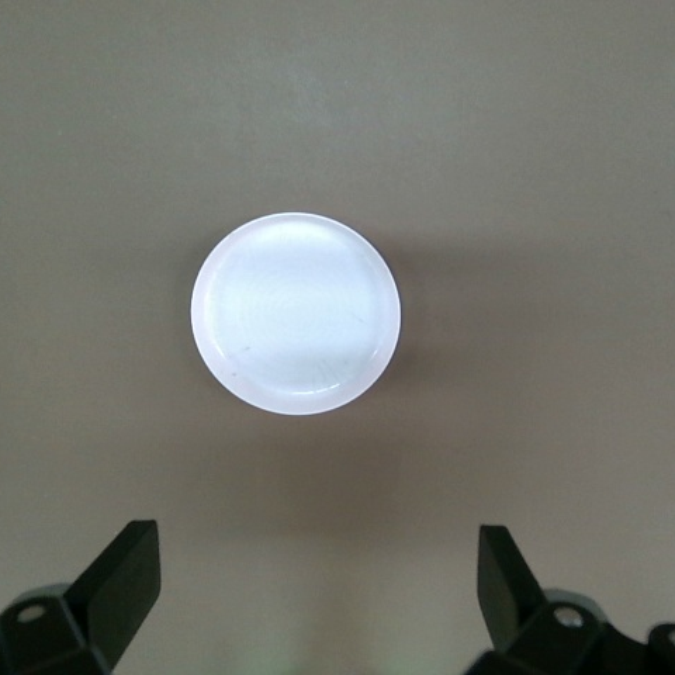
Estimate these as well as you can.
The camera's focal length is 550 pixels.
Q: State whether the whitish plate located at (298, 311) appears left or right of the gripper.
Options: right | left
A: left
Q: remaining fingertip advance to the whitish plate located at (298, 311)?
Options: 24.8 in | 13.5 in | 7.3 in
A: 13.5 in
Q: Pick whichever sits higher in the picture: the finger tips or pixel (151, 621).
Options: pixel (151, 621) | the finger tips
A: the finger tips
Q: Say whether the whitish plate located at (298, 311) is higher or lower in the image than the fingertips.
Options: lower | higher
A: higher
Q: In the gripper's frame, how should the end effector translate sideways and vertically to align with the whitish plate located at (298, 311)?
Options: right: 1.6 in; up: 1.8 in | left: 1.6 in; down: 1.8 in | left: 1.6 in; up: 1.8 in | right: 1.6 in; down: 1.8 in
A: left: 1.6 in; up: 1.8 in
